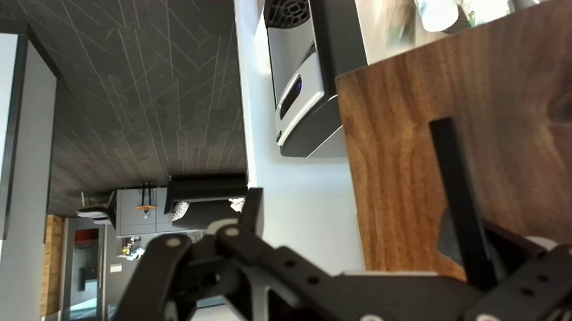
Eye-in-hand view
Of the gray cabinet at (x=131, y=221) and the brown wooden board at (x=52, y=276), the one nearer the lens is the gray cabinet.
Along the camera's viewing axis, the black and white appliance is 61.1 cm out.
